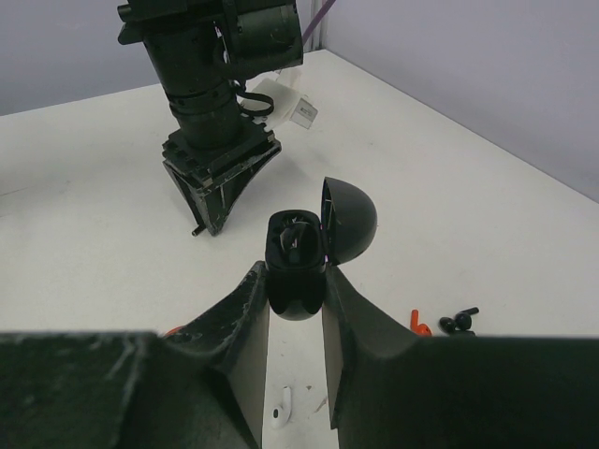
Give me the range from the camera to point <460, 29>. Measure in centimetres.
58.3 centimetres

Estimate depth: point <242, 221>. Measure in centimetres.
42.4 centimetres

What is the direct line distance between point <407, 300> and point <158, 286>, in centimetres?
24.4 centimetres

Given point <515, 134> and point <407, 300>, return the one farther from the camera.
point <515, 134>

